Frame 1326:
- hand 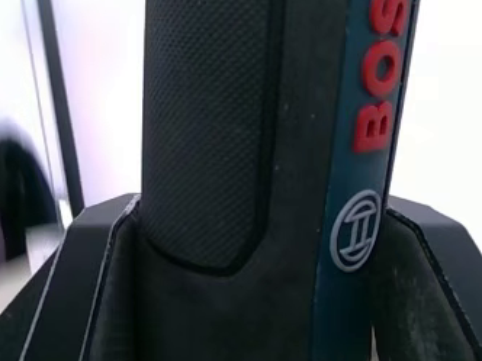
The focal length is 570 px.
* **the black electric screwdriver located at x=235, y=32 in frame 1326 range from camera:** 6.5 centimeters
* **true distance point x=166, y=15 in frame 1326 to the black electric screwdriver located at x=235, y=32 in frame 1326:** 1.0 centimeters
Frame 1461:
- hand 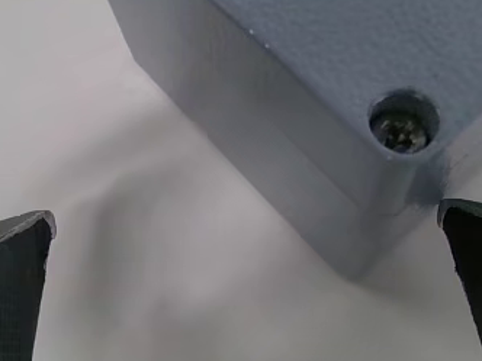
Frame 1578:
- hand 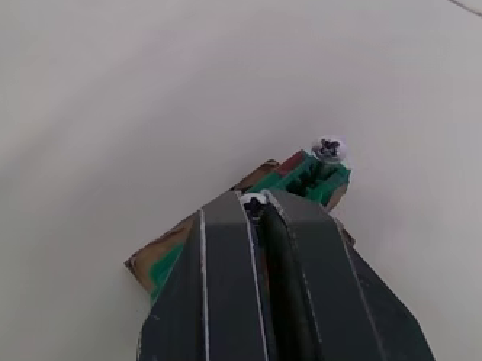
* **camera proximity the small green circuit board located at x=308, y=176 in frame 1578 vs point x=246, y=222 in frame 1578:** point x=246, y=222 in frame 1578
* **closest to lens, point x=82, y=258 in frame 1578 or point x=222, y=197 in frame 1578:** point x=222, y=197 in frame 1578
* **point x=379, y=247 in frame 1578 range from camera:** 12.9 centimeters
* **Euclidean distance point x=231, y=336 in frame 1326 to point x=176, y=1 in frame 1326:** 4.2 centimeters
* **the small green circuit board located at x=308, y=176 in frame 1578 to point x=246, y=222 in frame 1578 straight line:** 5.0 centimeters
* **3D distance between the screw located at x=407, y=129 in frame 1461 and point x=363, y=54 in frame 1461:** 1.1 centimeters
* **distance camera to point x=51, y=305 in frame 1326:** 6.5 centimeters
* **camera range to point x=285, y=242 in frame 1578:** 7.6 centimeters
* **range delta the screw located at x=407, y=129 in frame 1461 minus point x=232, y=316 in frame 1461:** -4.9 centimeters
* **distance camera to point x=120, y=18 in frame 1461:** 12.6 centimeters
